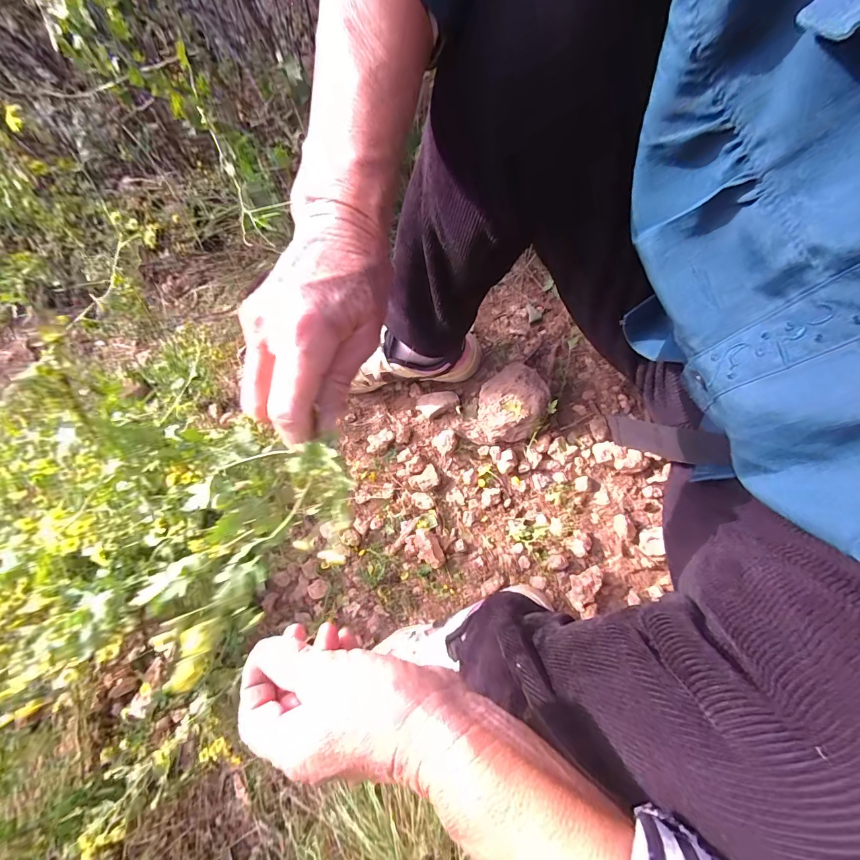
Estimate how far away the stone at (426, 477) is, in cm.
58.3
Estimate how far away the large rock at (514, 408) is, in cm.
56.1
